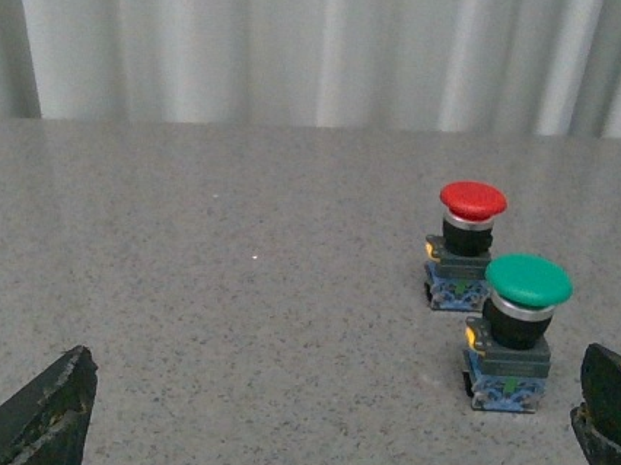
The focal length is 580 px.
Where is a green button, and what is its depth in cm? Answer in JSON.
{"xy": [525, 279], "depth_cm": 26.1}
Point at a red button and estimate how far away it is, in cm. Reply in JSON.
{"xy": [473, 201], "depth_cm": 33.7}
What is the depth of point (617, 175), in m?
0.58
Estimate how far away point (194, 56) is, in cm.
64.1
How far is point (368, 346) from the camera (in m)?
0.34
